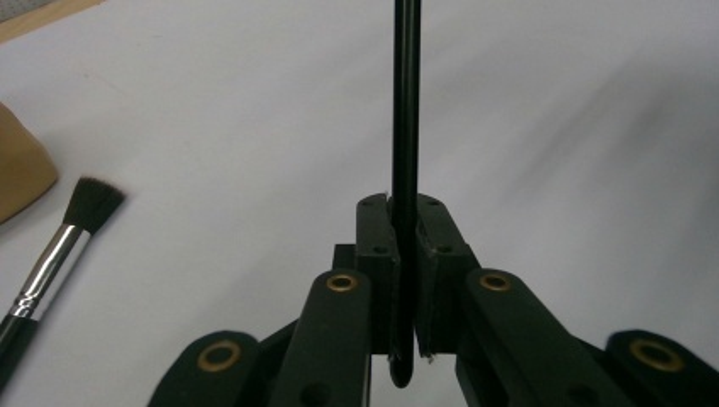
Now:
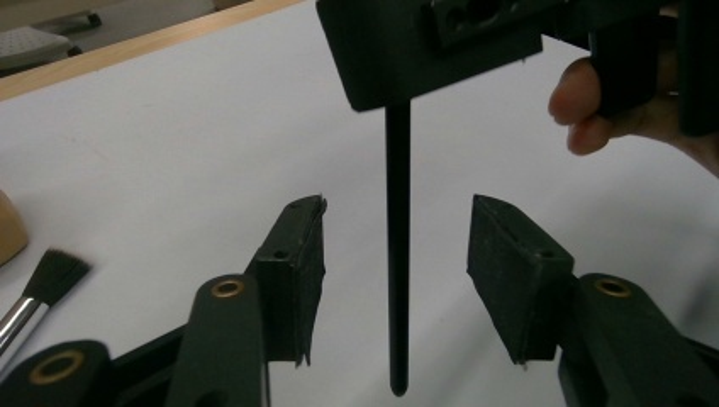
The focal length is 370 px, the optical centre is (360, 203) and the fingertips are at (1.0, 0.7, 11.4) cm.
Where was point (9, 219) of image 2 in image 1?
[36, 151]
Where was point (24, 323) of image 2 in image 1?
[69, 249]
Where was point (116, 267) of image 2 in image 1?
[150, 194]
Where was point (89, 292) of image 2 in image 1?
[128, 221]
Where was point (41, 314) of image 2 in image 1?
[84, 242]
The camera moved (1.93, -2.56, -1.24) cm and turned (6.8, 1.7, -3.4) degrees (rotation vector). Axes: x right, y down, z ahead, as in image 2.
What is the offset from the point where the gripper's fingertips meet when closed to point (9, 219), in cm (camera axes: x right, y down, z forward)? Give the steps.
Match in image 1: (36, 151)
Lens distortion: small
Corrected for the turn = (36, 151) rotated by (-6.8, -1.7, 3.4) degrees = (23, 175)
Parallax in y = 175 − 219 = -44 px
Pixels from centre = 175 − 203 = -28 px
Depth = (focal length × move down − pixels from centre × move ahead) ÷ parallax = (370 × (-2.56) − (-28) × (-1.24)) ÷ (-44) = (-947.2 − 34.72) ÷ (-44) = -981.92 ÷ (-44) = 22.3 cm
Right of the camera ≈ -21.4 cm
Down from the camera ≈ 1.0 cm
From the fingertips = (right, down, depth) − fingertips = (-21.4, 1.0, 22.3) − (1.0, 0.7, 11.4) = (-22.4, 0.3, 10.9) cm
Between the fingers? no
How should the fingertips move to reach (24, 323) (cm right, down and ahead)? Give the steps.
Match in image 1: (69, 249)
Lens distortion: small
Corrected for the turn = (69, 249) rotated by (-6.8, -1.7, 3.4) degrees = (41, 278)
Parallax in y = 278 − 323 = -45 px
Pixels from centre = 278 − 203 = 75 px
Depth = (focal length × move down − pixels from centre × move ahead) ÷ parallax = (370 × (-2.56) − 75 × (-1.24)) ÷ (-45) = (-947.2 − (-93)) ÷ (-45) = -854.2 ÷ (-45) = 19.0 cm
Right of the camera ≈ -17.4 cm
Down from the camera ≈ 6.2 cm
From the fingertips = (right, down, depth) − fingertips = (-17.4, 6.2, 19.0) − (1.0, 0.7, 11.4) = (-18.4, 5.5, 7.6) cm
Between the fingers? no
